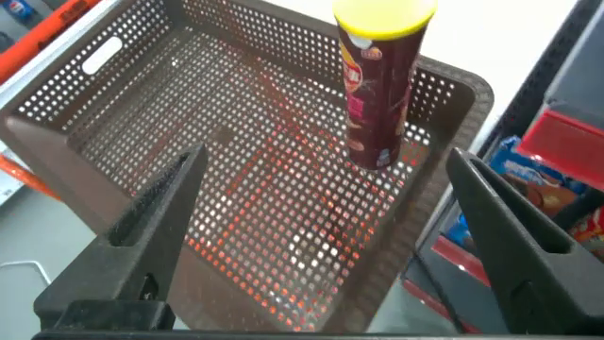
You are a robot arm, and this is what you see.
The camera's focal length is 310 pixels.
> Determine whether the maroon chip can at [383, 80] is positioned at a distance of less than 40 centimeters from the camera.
yes
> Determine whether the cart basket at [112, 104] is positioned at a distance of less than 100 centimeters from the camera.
yes
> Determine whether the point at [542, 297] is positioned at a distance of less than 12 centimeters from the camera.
yes
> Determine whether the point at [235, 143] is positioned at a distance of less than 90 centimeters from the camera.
yes
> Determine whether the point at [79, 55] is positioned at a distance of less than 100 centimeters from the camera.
yes
